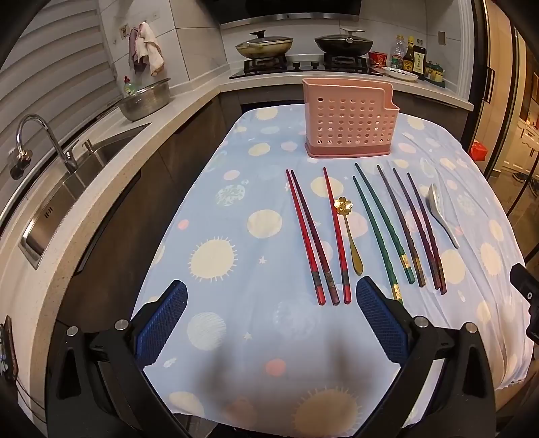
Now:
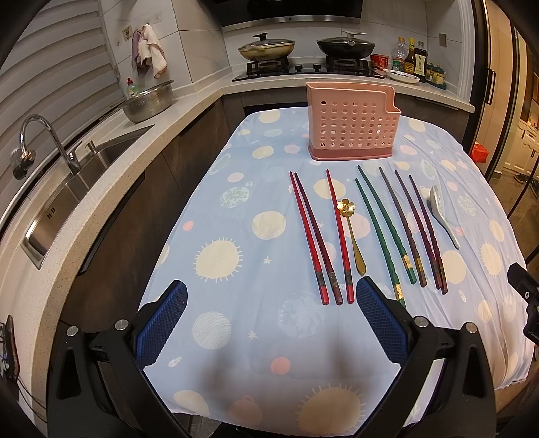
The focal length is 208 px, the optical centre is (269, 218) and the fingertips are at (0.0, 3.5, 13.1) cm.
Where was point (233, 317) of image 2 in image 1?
[228, 317]
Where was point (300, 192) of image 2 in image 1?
[297, 190]
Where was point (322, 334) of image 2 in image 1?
[319, 335]
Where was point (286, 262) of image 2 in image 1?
[282, 262]
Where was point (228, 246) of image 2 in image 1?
[223, 245]
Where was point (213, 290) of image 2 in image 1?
[208, 290]
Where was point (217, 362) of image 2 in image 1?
[213, 363]
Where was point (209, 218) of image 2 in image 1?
[204, 216]
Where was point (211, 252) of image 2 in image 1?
[206, 251]
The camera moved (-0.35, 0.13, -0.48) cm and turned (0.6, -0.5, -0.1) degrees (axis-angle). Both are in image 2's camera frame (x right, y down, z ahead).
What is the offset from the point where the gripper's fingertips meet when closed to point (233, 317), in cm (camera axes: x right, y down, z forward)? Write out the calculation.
Same point in image 1: (228, 317)
Lens distortion: small
With the camera's turn undone = (228, 317) rotated by (-0.6, 0.5, 0.1) degrees = (230, 319)
Disparity in x = 230 - 233 = -3 px, too small to triangulate
Depth by eye ≈ 21.4 cm
Right of the camera ≈ -4.1 cm
Down from the camera ≈ 11.2 cm
From the fingertips = (right, down, depth) - fingertips = (-4.1, 11.2, 21.4) - (0.0, 3.5, 13.1) = (-4.1, 7.7, 8.3) cm
Is that point where the fingertips would close? no
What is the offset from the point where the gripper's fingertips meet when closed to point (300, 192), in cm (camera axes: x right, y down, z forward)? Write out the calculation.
Same point in image 1: (297, 190)
Lens distortion: small
With the camera's turn undone = (297, 190) rotated by (-0.6, 0.5, 0.1) degrees = (299, 192)
Disparity in x = 299 - 300 = -1 px, too small to triangulate
Depth by eye ≈ 33.3 cm
Right of the camera = (x - centre x) × depth / focal length = (300 - 269) × 33.3 / 208 = 5.0 cm
Down from the camera = (y - centre y) × depth / focal length = (192 - 218) × 33.3 / 208 = -4.2 cm
From the fingertips = (right, down, depth) - fingertips = (5.0, -4.2, 33.3) - (0.0, 3.5, 13.1) = (5.0, -7.7, 20.2) cm
Is that point where the fingertips would close? no
